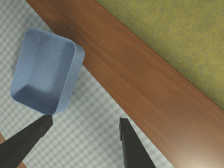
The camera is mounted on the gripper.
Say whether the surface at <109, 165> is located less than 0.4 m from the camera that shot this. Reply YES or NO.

YES

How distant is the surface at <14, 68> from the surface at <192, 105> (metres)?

0.367 m

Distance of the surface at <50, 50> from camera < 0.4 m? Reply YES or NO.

YES

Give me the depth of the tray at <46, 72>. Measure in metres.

0.243 m

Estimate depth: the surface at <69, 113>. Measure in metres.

0.243 m

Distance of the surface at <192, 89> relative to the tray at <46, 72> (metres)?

0.280 m

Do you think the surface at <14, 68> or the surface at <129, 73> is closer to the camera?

the surface at <129, 73>

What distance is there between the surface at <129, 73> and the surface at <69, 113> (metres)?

0.147 m

